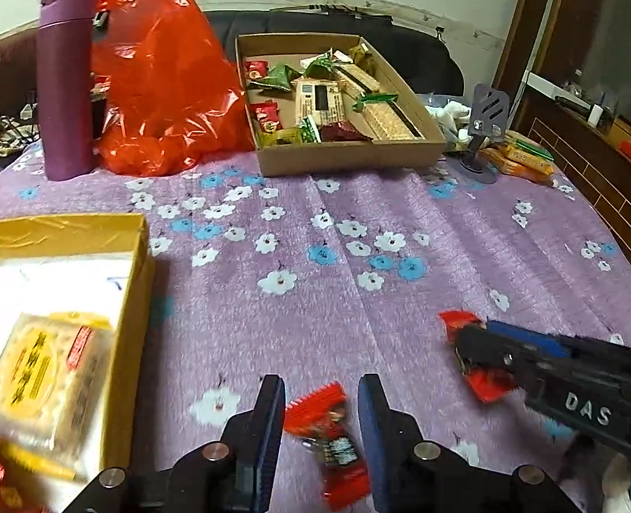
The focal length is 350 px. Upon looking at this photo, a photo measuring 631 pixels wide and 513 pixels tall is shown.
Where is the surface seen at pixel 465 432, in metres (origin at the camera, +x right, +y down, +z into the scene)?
(0.091, 0.104, 0.179)

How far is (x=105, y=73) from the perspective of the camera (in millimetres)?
299

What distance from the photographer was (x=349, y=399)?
0.188 m

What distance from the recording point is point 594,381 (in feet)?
0.311

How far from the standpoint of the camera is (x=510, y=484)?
0.058 m

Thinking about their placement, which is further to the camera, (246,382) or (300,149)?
(300,149)

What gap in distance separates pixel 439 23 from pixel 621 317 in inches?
66.72

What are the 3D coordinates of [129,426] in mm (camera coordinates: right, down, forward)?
(-94, 82, 142)

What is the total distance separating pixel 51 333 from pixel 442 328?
26.0 centimetres

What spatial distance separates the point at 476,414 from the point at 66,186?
419mm

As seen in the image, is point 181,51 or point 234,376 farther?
point 181,51

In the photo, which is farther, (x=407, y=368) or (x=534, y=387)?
(x=407, y=368)

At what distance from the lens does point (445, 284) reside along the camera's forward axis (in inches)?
10.71

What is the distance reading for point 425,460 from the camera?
0.067m

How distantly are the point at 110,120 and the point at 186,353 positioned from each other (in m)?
0.297

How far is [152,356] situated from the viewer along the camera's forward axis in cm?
18.8

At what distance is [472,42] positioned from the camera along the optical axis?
1462mm

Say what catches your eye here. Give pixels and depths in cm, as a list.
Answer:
- dark phone stand (484, 120): 41.5 cm
- tall purple bottle (64, 80): 25.5 cm
- cardboard tray (353, 160): 34.5 cm
- red wrapper (487, 384): 17.0 cm
- yellow box (129, 284): 17.3 cm
- red plastic bag (166, 91): 30.8 cm
